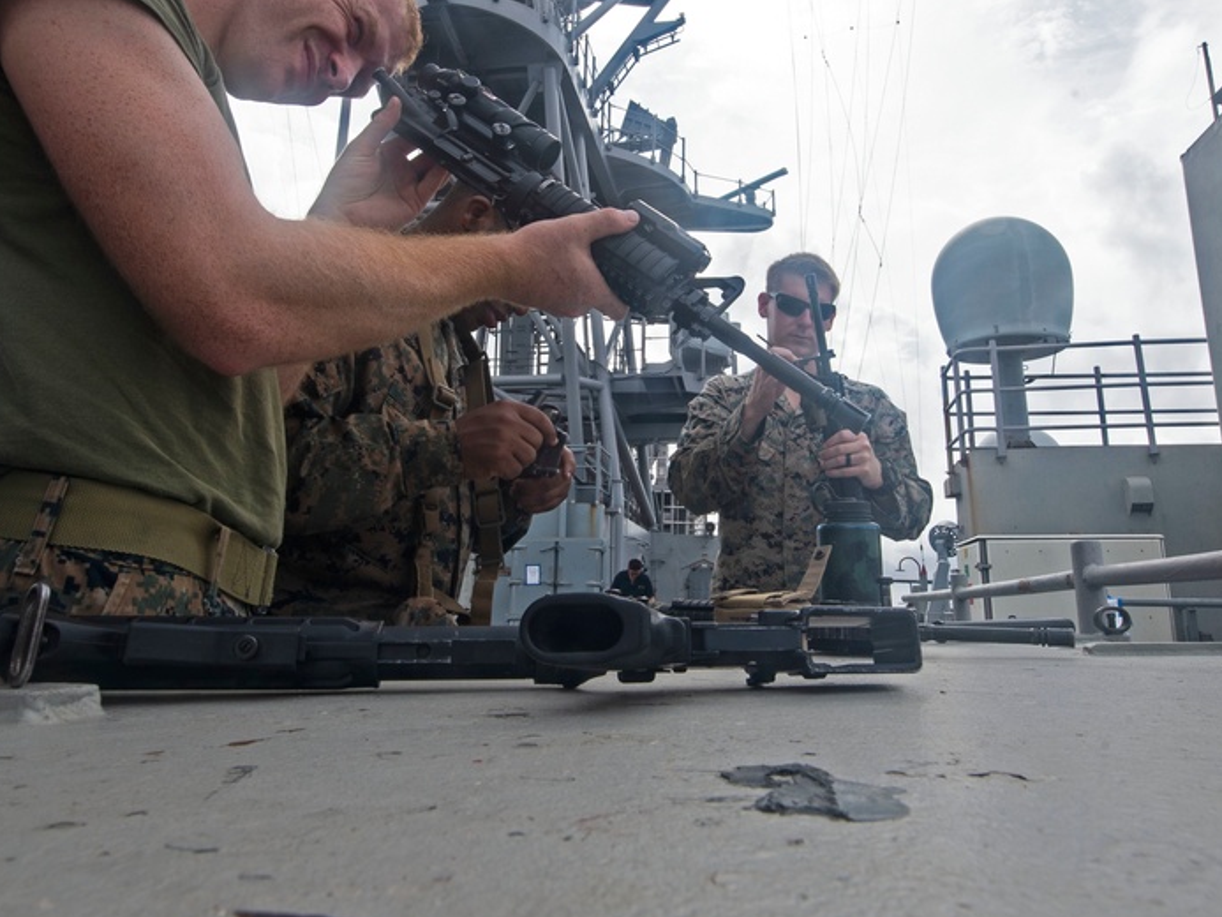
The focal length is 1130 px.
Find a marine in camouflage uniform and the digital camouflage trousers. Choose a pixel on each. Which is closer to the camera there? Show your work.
Marine in camouflage uniform: at (408, 464), depth ≈ 177.5 cm
Digital camouflage trousers: at (4, 584), depth ≈ 104.5 cm
Depths: 104.5 < 177.5
Closer to the camera: digital camouflage trousers
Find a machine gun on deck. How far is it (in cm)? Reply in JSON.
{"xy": [445, 649], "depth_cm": 118.1}
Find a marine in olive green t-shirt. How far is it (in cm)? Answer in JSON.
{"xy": [39, 270], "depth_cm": 111.0}
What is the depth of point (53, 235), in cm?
112.1
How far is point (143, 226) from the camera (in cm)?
102.0
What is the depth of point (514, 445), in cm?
180.9
